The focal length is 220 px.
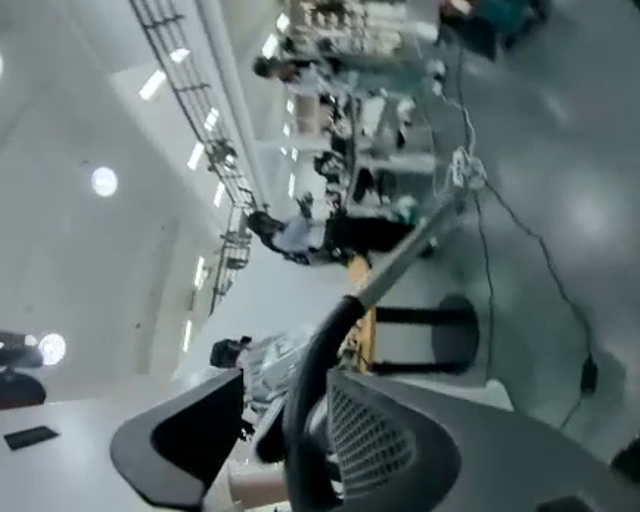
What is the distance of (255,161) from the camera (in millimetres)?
4795

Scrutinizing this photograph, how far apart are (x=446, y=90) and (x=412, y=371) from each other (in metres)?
2.223

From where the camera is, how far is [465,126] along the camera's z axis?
54.74 inches

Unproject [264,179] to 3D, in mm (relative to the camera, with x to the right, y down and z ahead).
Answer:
(-1366, -1971, 5392)

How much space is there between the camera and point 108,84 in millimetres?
2425

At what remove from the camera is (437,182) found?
1.830 meters

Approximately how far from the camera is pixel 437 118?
1.789 metres

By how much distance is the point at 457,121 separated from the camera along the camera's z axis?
1476 millimetres

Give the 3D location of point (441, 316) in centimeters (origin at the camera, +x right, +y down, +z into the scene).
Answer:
(77.1, 37.0, 132.6)

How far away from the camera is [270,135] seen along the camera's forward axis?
4271 millimetres

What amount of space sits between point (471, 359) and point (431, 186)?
1490 millimetres

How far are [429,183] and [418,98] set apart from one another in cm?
105.7

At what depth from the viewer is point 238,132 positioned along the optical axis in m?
3.927

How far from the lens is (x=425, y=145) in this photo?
194.6cm

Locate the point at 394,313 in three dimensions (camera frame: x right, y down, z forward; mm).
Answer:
(448, 337, 1302)
